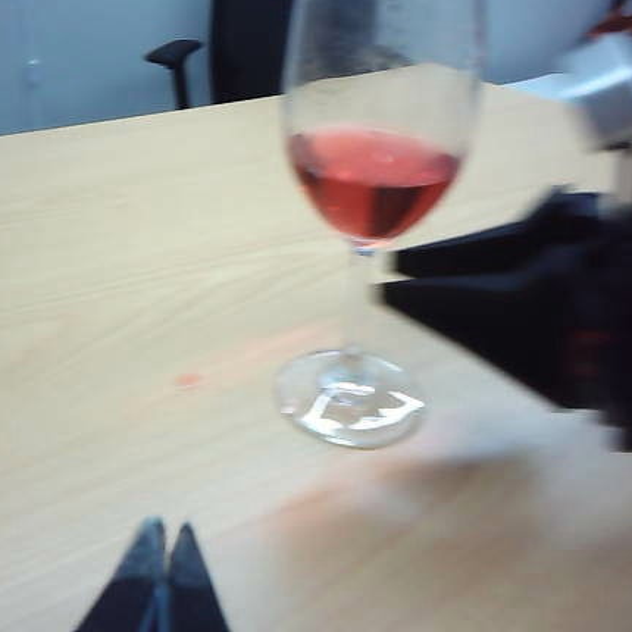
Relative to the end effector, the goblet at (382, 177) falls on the right.
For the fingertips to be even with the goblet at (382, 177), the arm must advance 17.6 centimetres.
